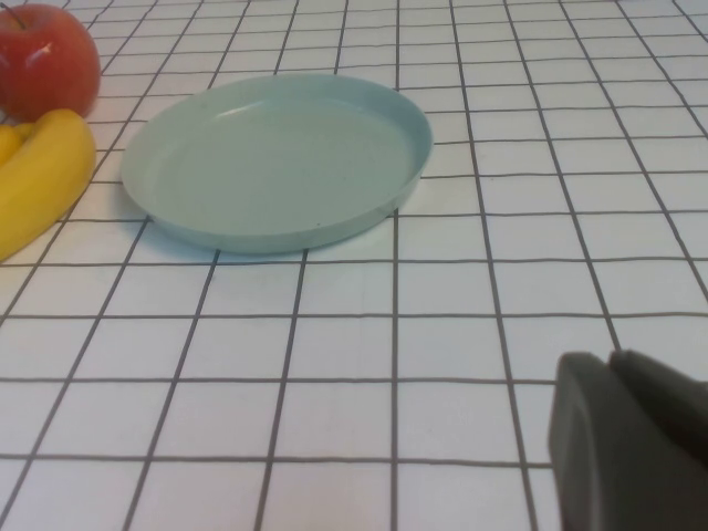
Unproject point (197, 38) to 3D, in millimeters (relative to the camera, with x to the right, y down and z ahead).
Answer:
(-134, -210, 586)

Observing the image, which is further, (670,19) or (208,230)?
(670,19)

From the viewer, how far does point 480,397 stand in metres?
0.28

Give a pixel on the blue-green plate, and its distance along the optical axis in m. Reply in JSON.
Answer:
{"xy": [278, 155], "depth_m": 0.428}

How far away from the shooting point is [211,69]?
53.7cm

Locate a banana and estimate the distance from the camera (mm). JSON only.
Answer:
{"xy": [39, 178], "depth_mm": 367}

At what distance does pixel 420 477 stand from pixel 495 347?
74 millimetres

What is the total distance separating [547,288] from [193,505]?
0.619ft

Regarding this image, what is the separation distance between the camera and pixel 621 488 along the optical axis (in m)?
0.07

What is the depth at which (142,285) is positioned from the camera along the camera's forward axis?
1.125ft

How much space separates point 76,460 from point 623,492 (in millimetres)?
245

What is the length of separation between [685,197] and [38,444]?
0.35m

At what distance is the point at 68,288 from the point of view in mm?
344

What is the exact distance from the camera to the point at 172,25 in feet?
2.01

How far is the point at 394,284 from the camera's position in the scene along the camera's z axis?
333 mm

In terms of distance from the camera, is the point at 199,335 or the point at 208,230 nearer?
the point at 199,335

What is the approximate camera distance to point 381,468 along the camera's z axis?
0.836 ft

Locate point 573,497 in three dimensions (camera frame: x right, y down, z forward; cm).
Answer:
(2.2, 2.2, 6.8)

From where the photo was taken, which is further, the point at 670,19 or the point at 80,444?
the point at 670,19
